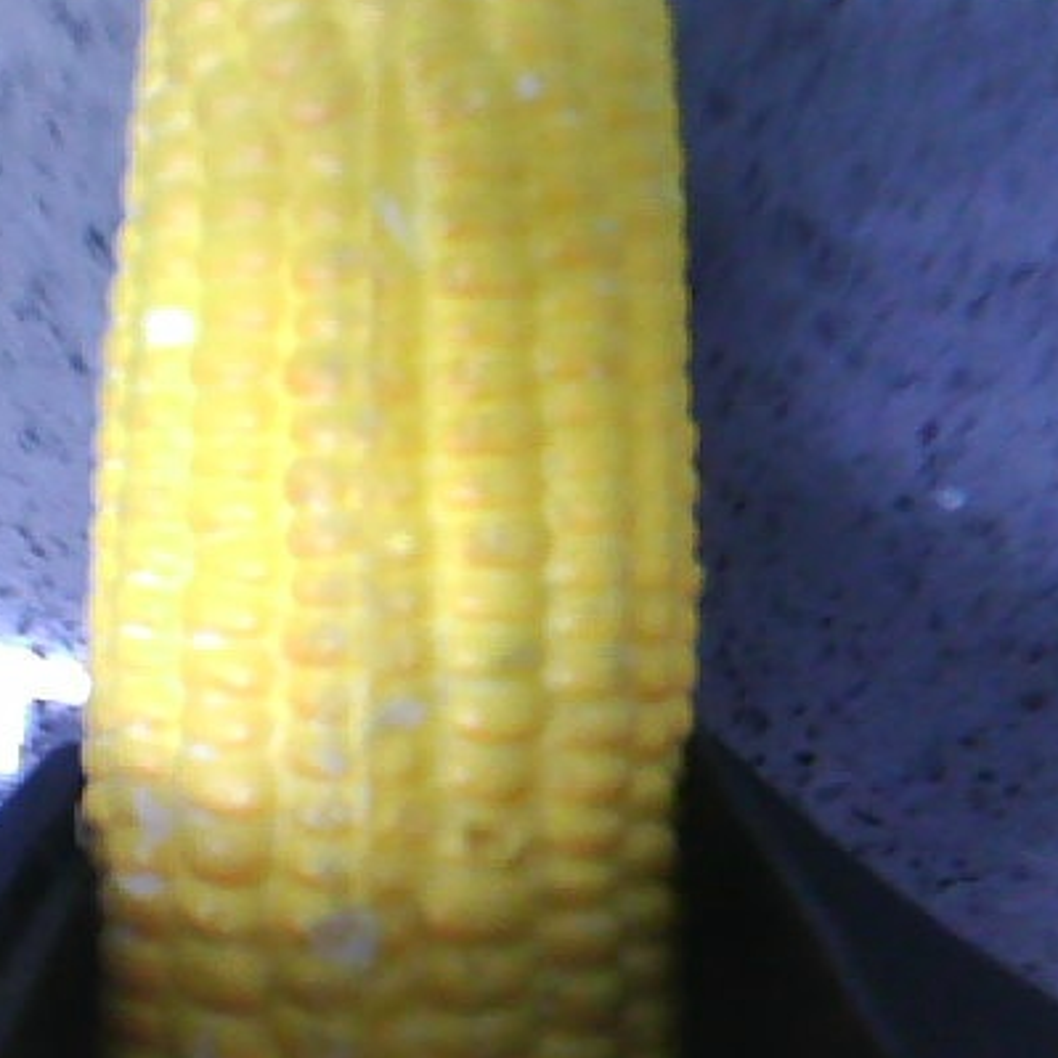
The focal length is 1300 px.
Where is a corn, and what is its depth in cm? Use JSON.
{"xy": [396, 576], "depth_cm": 8.6}
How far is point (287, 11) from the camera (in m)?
0.094
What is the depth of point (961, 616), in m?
0.151
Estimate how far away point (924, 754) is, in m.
0.151
